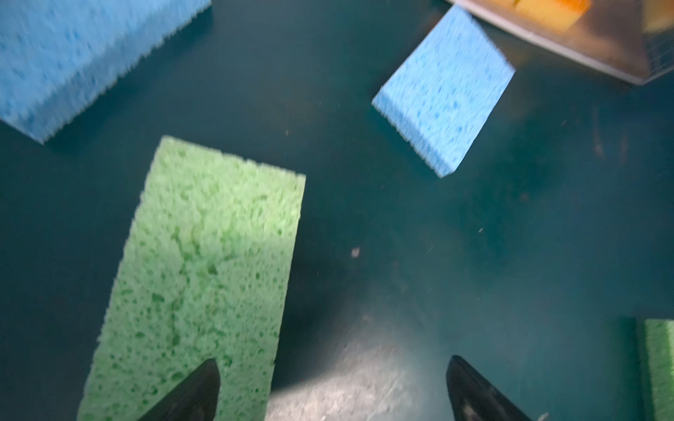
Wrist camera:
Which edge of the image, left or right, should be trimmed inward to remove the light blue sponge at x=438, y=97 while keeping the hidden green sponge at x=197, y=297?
right

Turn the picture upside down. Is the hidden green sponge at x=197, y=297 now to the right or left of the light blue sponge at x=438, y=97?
right

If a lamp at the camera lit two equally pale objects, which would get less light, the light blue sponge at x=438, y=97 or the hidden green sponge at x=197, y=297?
the light blue sponge

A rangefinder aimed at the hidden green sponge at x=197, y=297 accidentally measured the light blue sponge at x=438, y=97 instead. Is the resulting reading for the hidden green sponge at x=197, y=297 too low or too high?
too high

